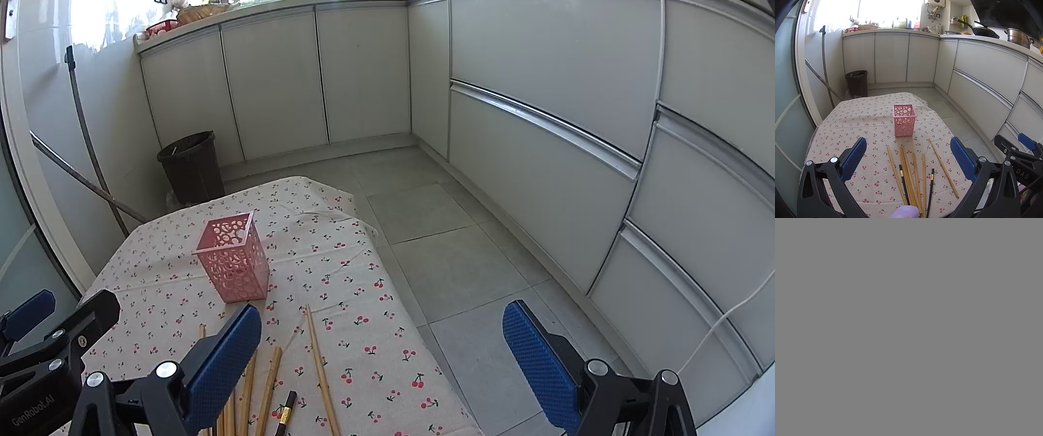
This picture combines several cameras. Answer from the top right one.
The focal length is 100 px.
Operator: Along the viewing direction, how far away is the dark bin at (857, 82)? Measure in inches.
Robot: about 36.0 inches
Operator: Tell which is farther away: the pink perforated holder at (904, 121) or the cherry-print cloth at (855, 127).
Robot: the cherry-print cloth
Operator: depth from camera for the mop handle at (825, 70)
Measure in inches.
Robot: about 19.3 inches
Operator: Range to the surface at (885, 48)? Measure in inches.
Robot: about 40.3 inches
Operator: Determine whether the surface at (875, 51) is positioned at a distance of less than 90 inches from the camera.
Robot: yes
